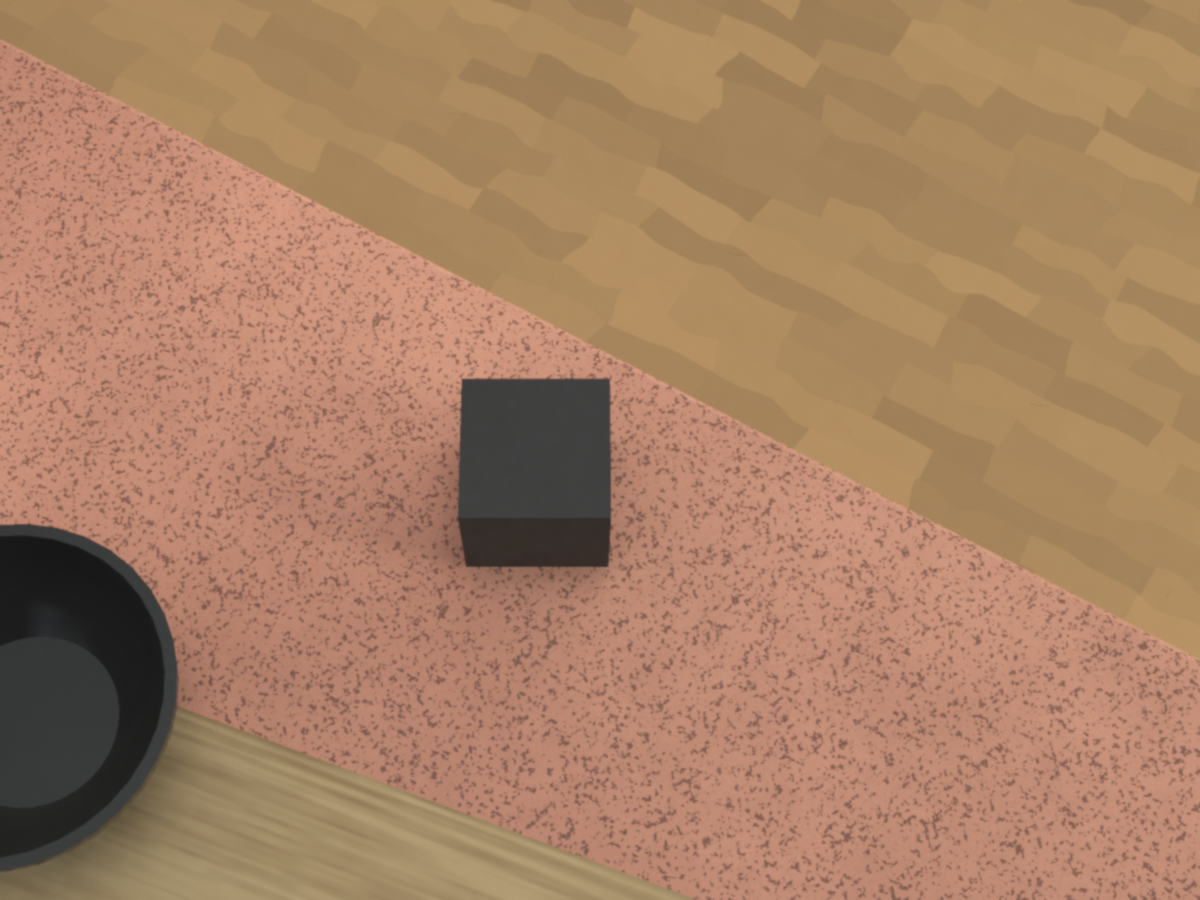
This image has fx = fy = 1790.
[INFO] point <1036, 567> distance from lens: 138.6 centimetres
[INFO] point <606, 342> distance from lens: 145.4 centimetres
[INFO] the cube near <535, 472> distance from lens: 44.2 centimetres
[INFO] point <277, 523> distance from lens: 47.5 centimetres
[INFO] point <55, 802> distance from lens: 44.2 centimetres
